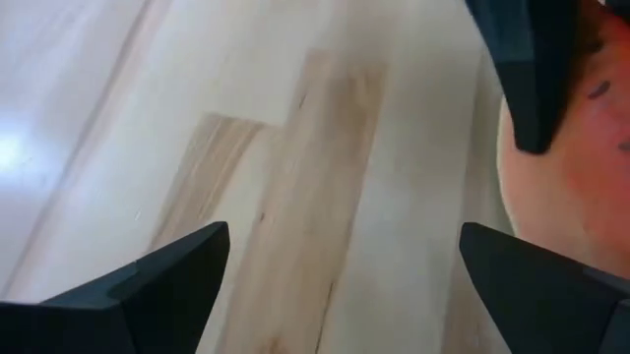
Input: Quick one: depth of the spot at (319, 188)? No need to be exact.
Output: Around 15 centimetres.
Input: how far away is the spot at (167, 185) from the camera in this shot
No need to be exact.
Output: Around 15 centimetres.
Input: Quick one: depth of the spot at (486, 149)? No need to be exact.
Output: Around 15 centimetres.
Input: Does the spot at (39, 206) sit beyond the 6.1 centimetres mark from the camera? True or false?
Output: True.
